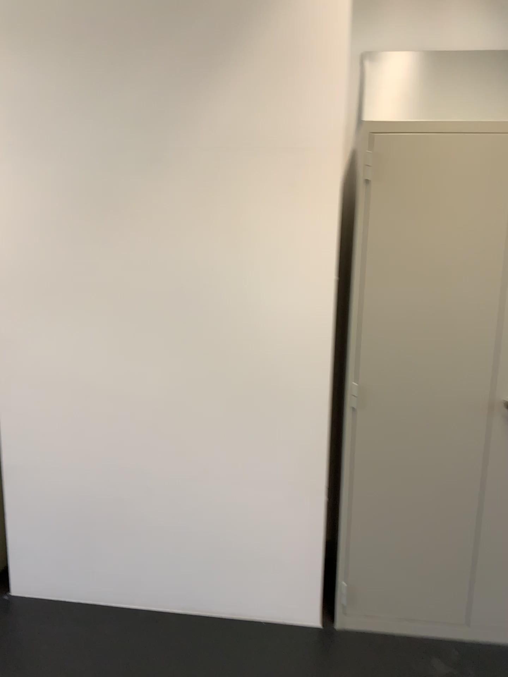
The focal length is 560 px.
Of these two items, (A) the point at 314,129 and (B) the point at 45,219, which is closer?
(A) the point at 314,129

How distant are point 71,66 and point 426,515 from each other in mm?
2052

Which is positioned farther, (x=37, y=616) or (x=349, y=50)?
(x=37, y=616)

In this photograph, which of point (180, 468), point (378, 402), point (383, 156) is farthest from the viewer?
point (180, 468)

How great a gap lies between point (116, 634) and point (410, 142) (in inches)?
82.0

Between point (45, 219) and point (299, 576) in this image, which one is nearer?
point (45, 219)

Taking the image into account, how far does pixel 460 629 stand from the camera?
7.06 ft

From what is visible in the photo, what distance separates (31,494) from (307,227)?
1.54 metres

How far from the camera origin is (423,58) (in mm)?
2250

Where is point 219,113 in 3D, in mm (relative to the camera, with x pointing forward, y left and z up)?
(1928, 114, 742)

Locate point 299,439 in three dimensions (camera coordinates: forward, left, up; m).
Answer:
(2.11, -0.17, -0.40)

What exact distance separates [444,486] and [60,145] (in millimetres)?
1855

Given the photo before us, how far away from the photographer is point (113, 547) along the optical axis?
2.30 m

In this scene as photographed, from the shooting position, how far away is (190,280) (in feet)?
6.74

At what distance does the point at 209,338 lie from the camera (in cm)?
208

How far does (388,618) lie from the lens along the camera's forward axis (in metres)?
2.19

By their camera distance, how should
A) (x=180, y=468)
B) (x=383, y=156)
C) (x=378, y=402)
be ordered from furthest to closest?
1. (x=180, y=468)
2. (x=378, y=402)
3. (x=383, y=156)

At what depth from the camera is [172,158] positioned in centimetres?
198

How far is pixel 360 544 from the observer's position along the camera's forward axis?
7.03 ft

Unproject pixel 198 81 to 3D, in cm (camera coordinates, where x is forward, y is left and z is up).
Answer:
(192, 18, 85)

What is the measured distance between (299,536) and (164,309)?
1018 mm

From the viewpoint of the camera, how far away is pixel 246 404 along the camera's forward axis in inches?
83.2

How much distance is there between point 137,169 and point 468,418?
4.81 feet
